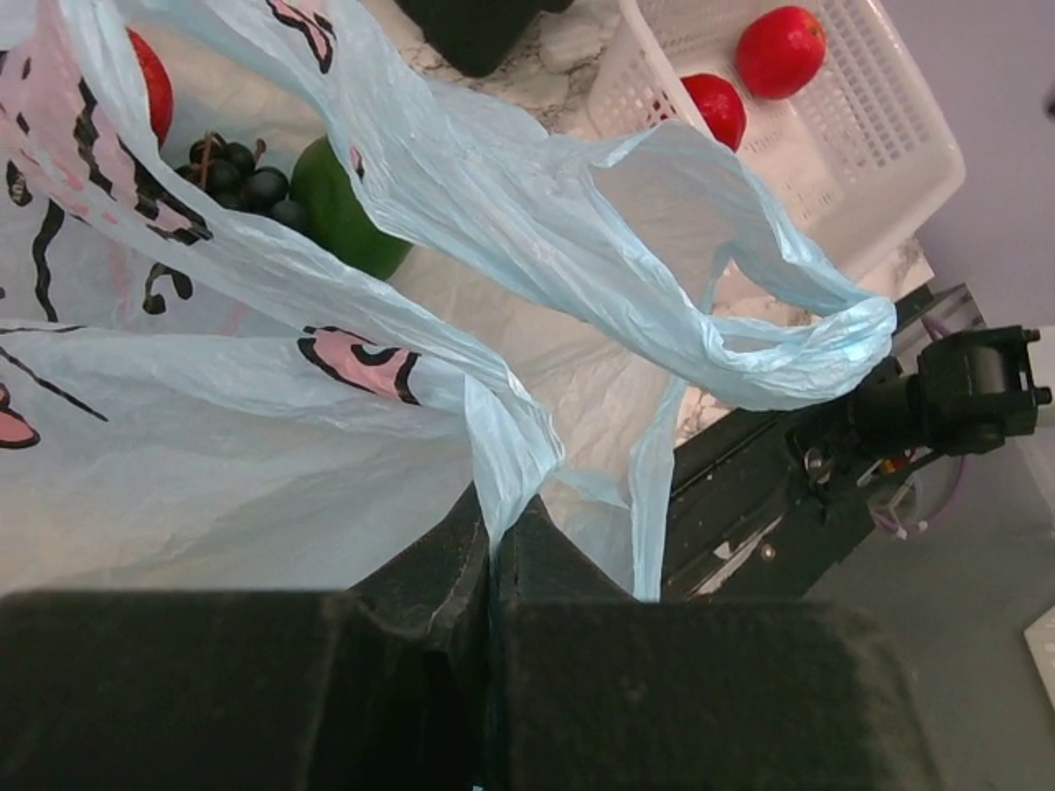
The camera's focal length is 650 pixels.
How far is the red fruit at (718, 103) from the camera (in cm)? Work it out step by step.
Physical size ~ 5.8 cm
Edges: (702, 75), (741, 140)
Apparent size = sqrt((741 - 702)**2 + (140 - 75)**2) = 76 px
Distance from the camera = focal length * physical size / apparent size = 650 * 5.8 / 76 = 49.6 cm
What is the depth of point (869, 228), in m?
0.569
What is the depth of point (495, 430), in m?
0.118
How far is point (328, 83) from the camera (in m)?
0.166
